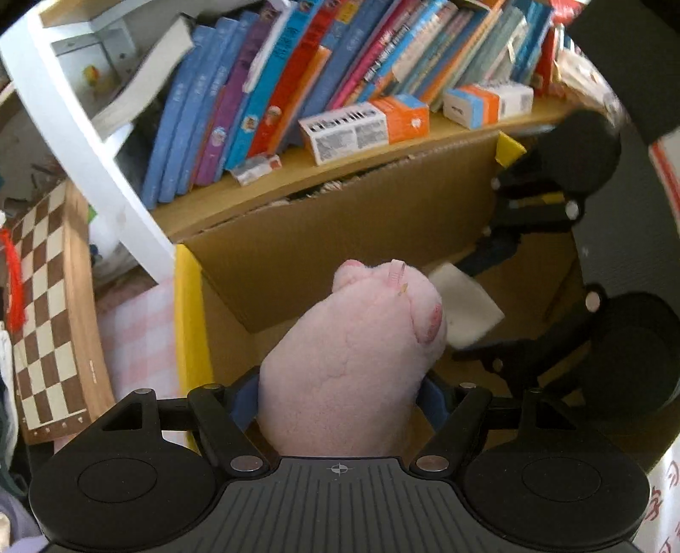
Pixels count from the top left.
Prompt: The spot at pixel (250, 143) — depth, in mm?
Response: Along the camera's viewing axis, the spot at pixel (250, 143) is 334 millimeters out.

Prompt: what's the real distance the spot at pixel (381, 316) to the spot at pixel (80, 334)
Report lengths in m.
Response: Measured point to point, the spot at pixel (381, 316) and the spot at pixel (80, 334) are 0.279 meters apart.

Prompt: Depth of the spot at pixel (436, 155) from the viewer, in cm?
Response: The spot at pixel (436, 155) sits 18.8 centimeters from the camera.

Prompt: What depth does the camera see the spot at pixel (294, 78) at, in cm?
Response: Seen from the camera, the spot at pixel (294, 78) lies at a depth of 29.1 centimeters.

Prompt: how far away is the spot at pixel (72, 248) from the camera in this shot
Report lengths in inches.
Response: The distance between the lens and the spot at pixel (72, 248) is 9.3 inches.

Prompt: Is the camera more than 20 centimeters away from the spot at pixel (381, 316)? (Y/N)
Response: N.

